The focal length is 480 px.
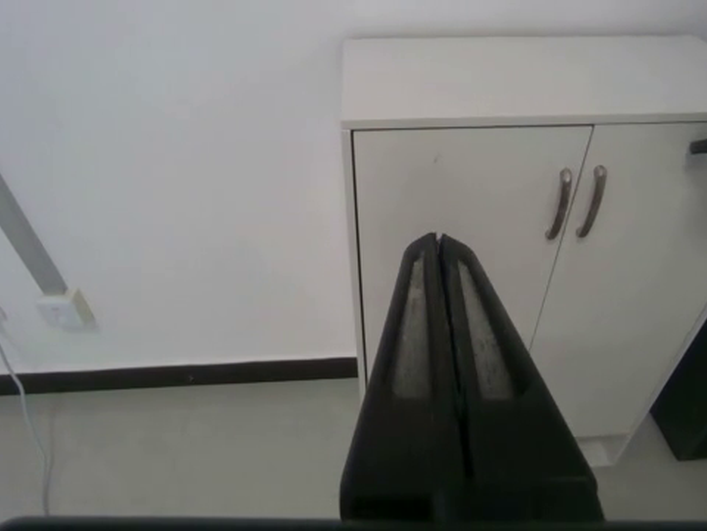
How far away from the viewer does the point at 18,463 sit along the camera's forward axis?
1.17m

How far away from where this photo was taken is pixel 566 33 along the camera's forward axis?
29.33 inches

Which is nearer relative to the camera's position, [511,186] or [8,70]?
[511,186]

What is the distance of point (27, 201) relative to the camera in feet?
3.07

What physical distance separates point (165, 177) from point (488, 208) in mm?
604

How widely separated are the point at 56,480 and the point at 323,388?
618 mm

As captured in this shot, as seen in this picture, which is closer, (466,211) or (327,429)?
(466,211)

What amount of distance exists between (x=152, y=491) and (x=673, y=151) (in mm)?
1182

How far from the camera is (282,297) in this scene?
1.10 m

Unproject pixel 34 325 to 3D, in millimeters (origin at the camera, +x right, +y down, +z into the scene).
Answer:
(-707, 134, 1142)

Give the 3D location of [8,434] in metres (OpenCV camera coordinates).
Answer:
(-0.815, 0.401, 1.218)

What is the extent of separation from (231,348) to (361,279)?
68.3cm

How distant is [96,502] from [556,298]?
1.06m

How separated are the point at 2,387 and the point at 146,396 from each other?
0.35 metres

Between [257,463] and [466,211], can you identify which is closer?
[466,211]

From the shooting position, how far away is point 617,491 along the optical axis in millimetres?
1031

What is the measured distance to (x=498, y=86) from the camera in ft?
1.86

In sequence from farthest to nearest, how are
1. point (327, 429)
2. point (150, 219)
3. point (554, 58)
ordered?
1. point (327, 429)
2. point (150, 219)
3. point (554, 58)

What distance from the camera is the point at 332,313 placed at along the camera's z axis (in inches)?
44.76

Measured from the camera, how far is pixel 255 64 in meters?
0.78

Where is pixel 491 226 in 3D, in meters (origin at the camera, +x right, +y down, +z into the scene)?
(0.174, -0.049, 0.595)

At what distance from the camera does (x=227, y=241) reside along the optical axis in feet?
3.27

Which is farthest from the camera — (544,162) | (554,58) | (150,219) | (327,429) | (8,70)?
(327,429)
